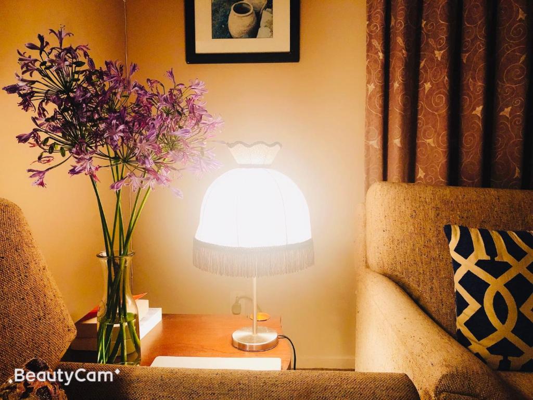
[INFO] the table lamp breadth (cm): 25.1
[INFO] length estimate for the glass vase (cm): 21.5
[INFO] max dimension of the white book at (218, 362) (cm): 29.1
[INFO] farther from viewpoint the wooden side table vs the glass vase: wooden side table
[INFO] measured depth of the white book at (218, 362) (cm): 107.4
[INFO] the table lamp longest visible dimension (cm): 46.2
